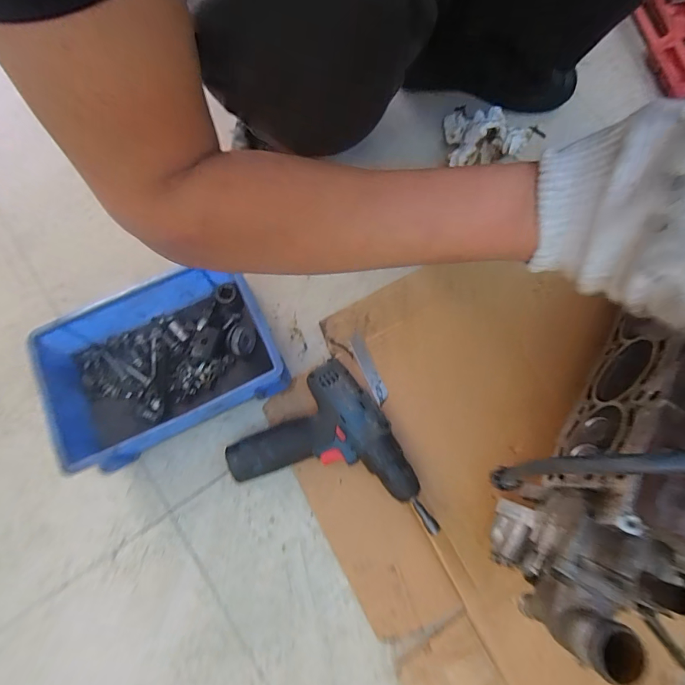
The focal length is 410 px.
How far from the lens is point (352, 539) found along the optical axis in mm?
489

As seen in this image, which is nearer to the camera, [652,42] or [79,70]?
[79,70]

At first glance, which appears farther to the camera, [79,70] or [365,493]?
[365,493]

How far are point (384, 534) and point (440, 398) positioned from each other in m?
0.178

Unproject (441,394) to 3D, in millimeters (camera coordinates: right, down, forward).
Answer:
(127, 66, 529)

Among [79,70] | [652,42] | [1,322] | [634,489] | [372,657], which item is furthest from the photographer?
[652,42]

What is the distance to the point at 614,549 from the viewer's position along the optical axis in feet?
0.991

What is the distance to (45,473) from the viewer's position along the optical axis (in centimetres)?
50.7

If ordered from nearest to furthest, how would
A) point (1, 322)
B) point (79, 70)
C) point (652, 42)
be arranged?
point (79, 70) < point (1, 322) < point (652, 42)

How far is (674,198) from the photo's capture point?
7.01 inches

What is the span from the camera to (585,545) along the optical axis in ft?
1.039

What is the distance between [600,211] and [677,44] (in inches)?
27.19

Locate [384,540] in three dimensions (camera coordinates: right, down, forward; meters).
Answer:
(0.050, 0.233, 0.486)

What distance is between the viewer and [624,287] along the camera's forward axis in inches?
8.16

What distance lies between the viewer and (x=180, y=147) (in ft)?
0.732

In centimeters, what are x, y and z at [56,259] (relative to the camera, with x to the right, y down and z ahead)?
(-39.3, -11.4, 56.7)

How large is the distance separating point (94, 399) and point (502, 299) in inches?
21.14

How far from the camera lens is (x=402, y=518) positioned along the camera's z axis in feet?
1.607

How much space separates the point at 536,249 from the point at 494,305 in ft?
1.061

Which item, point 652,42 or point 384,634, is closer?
point 384,634

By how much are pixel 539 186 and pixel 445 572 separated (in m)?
0.430

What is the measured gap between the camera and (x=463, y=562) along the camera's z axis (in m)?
0.480

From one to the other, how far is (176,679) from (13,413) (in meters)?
0.373
